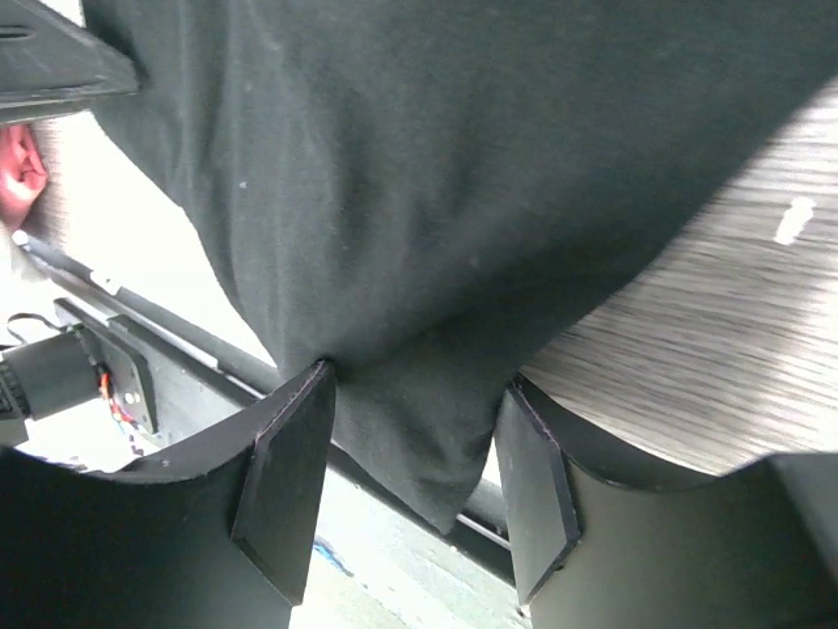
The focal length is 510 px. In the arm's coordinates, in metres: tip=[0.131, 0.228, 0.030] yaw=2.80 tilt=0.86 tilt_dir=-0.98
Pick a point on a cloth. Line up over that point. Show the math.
Cloth: at (417, 184)
Where the gripper would land: (411, 375)
Offset right in the picture ≈ 0.002 m
Offset up in the picture ≈ 0.055 m
Picture right, in the arm's axes = (cos(yaw), sin(yaw)) = (cos(2.80), sin(2.80)) = (-0.942, 0.335)
Picture up, in the arm's axes = (-sin(yaw), cos(yaw)) = (-0.335, -0.942)
Move = offset right · picture right + offset up · picture up = 0.002 · (-0.942, 0.335) + 0.055 · (-0.335, -0.942) = (-0.020, -0.051) m
Target = tip + move = (0.131, 0.228) + (-0.020, -0.051) = (0.111, 0.177) m
Length of the move = √((-0.020)² + (-0.051)²) = 0.055 m
Lined up already (within 0.02 m)? 0.055 ≥ 0.02, so no
